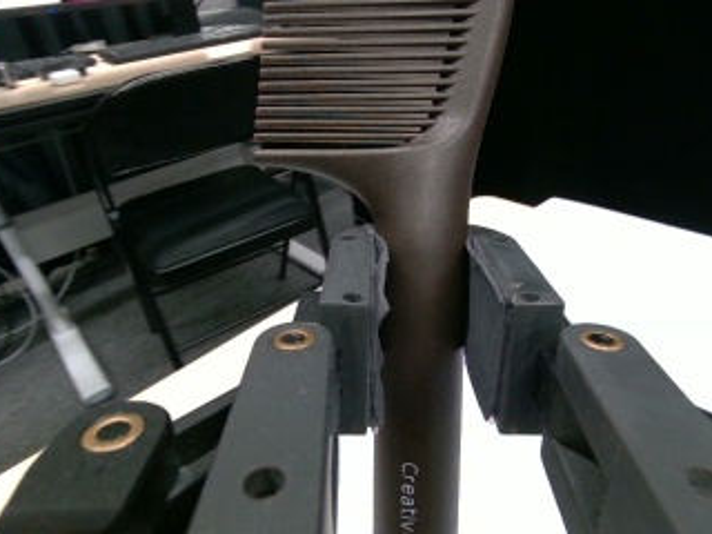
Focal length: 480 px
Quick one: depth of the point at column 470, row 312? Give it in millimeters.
The camera is separated from the point at column 470, row 312 by 98 mm.

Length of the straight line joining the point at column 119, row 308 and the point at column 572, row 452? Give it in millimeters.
The segment joining the point at column 119, row 308 and the point at column 572, row 452 has a length of 1778 mm.

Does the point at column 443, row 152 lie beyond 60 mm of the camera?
yep

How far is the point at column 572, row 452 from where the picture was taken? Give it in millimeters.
Along the camera's viewing axis, the point at column 572, row 452 is 70 mm out.

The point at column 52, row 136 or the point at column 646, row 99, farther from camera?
Comparing the point at column 52, row 136 with the point at column 646, row 99, the object at greater depth is the point at column 52, row 136.

